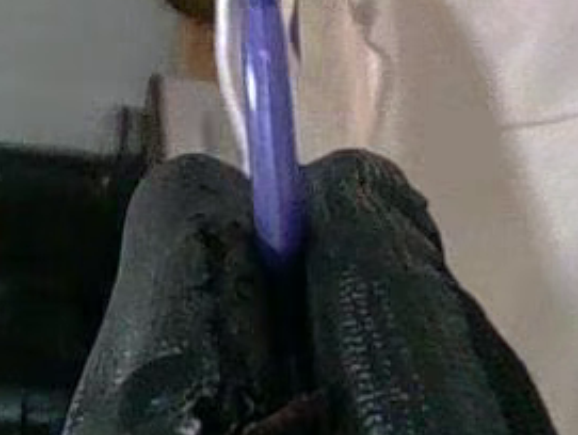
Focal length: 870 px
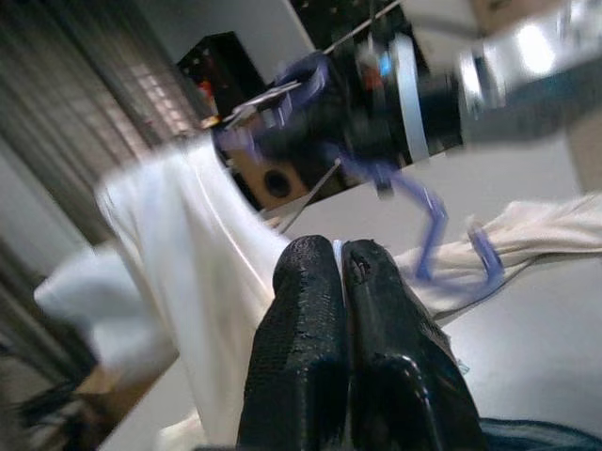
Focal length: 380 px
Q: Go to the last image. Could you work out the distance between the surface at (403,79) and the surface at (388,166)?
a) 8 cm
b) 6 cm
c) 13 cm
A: b)
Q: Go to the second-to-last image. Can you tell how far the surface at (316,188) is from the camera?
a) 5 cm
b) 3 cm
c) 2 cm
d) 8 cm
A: d)
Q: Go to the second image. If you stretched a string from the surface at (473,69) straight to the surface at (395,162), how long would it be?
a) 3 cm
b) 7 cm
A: b)
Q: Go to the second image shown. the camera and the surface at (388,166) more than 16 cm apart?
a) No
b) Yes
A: b)
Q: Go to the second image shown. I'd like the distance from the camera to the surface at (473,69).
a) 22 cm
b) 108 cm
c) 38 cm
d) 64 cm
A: a)
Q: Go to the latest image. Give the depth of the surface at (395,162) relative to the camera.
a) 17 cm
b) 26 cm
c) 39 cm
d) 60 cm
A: b)
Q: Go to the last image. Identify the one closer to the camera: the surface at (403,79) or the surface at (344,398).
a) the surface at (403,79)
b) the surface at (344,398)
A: b)
